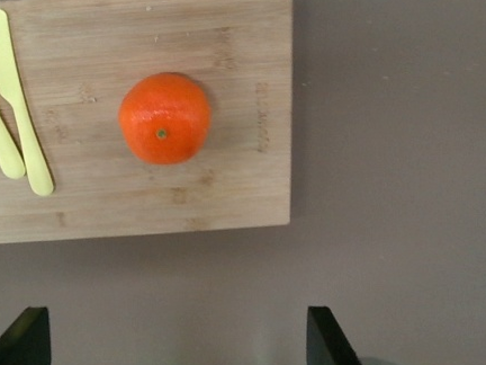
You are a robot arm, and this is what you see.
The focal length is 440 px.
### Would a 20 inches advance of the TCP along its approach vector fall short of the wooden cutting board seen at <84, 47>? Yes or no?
no

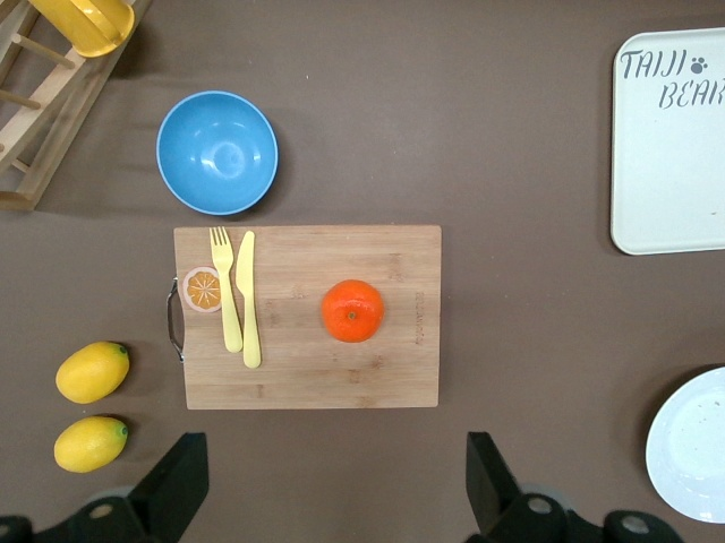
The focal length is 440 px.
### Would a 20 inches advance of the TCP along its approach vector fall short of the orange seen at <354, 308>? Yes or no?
no

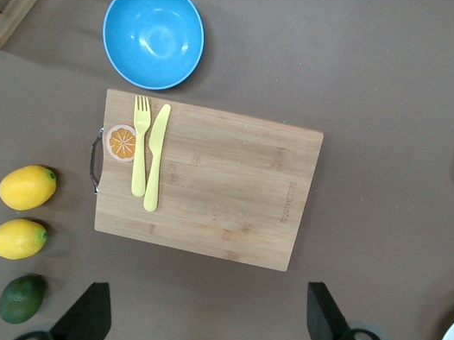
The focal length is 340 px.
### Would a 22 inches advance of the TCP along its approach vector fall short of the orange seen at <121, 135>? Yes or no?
no

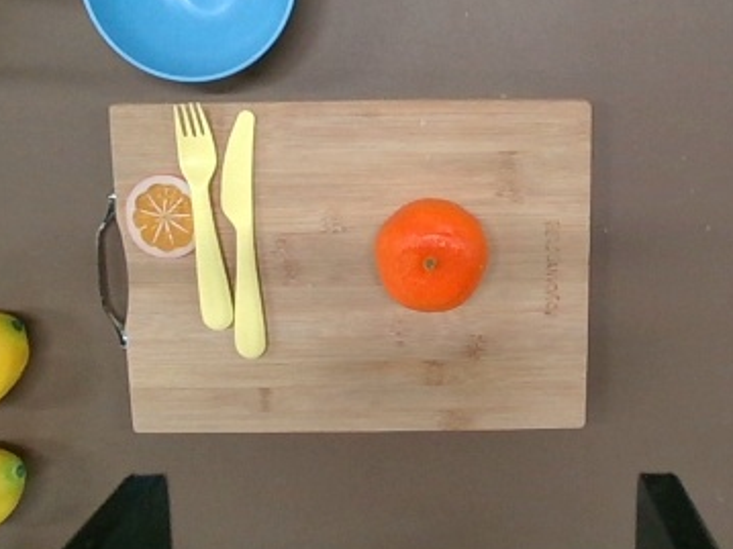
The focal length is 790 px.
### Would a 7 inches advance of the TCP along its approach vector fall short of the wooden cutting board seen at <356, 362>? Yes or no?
yes

